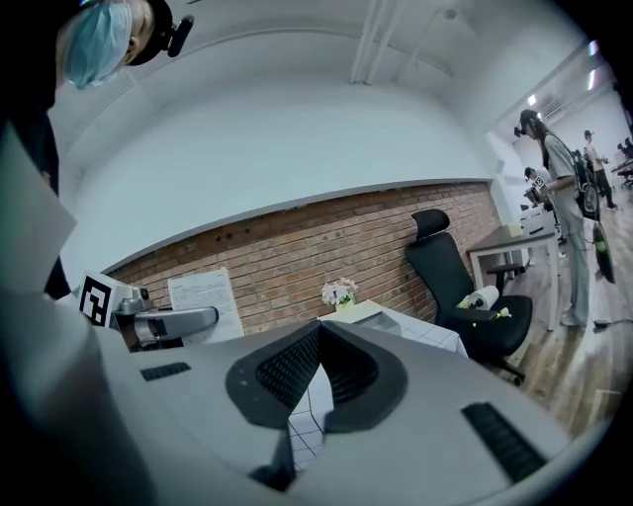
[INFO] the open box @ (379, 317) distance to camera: 52.4 cm
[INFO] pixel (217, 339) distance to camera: 15.6 cm
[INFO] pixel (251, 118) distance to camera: 84.0 cm
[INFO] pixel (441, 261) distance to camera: 85.8 cm
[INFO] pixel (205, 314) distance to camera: 14.9 cm
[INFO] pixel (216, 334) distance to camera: 15.8 cm
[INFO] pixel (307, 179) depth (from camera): 82.8 cm
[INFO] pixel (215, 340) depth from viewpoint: 15.5 cm
